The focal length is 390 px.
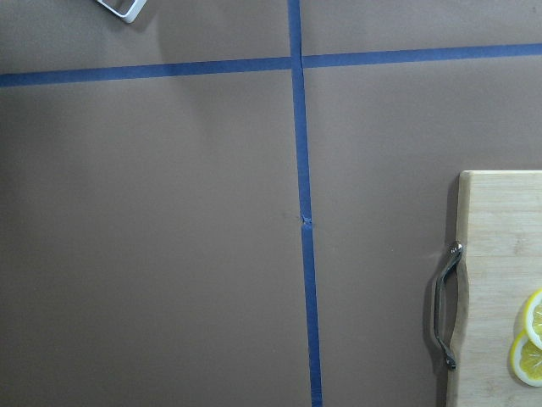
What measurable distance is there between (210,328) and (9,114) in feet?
0.804

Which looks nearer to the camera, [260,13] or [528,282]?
[260,13]

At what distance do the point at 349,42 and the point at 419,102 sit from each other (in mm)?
78

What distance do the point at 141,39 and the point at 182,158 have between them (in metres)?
0.101

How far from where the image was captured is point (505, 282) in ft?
1.133

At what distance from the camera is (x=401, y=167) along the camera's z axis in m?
0.342

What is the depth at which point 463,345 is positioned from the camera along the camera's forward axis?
1.150 feet

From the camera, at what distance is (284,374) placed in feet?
1.180

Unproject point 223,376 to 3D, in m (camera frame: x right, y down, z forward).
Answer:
(-0.044, 0.154, 0.357)

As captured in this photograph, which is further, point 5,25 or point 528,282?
point 528,282

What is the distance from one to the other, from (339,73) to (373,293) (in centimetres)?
19.5

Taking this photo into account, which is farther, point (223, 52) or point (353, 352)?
point (353, 352)

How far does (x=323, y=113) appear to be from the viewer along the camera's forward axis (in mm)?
333

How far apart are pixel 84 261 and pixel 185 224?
0.302 feet

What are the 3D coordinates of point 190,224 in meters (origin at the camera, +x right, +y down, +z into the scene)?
(-0.070, 0.016, 0.339)

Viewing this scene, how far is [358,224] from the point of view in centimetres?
34.6

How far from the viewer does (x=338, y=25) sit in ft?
1.066

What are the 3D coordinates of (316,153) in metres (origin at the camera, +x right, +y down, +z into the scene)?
(0.038, -0.044, 0.337)

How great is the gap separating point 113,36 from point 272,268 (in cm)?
23.2

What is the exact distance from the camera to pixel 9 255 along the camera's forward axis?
0.333 m

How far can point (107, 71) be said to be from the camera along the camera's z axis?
320 mm
